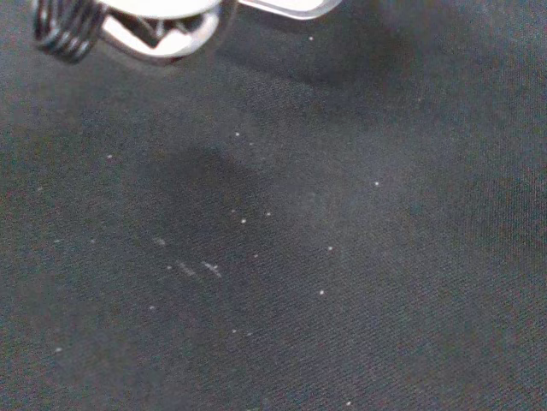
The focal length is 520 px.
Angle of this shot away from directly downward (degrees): 25
